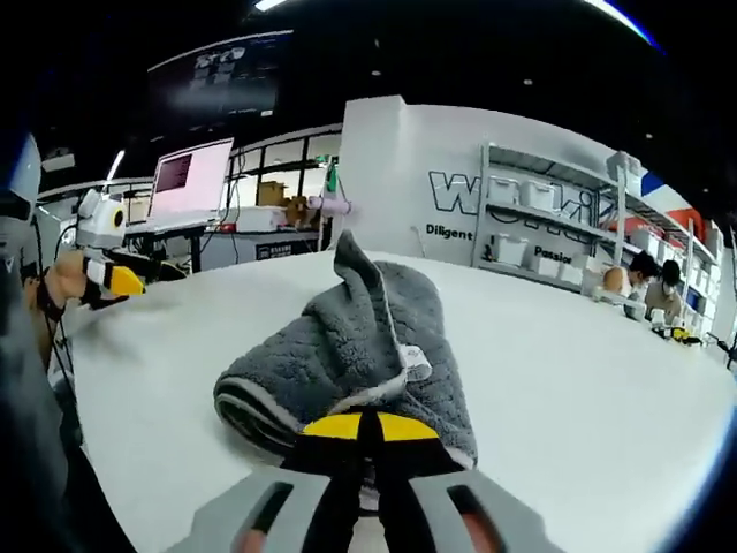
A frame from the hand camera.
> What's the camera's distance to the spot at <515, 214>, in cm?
The depth is 217.6 centimetres.
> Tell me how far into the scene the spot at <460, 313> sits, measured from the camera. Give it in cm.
Close to 40.0 centimetres.
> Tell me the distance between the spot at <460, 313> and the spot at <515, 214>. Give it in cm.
Around 244.8 centimetres.
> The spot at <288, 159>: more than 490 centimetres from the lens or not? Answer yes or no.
no
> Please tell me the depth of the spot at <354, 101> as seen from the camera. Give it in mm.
It's 2263 millimetres away.
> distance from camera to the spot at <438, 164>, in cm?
The camera is 236.0 centimetres from the spot at <438, 164>.
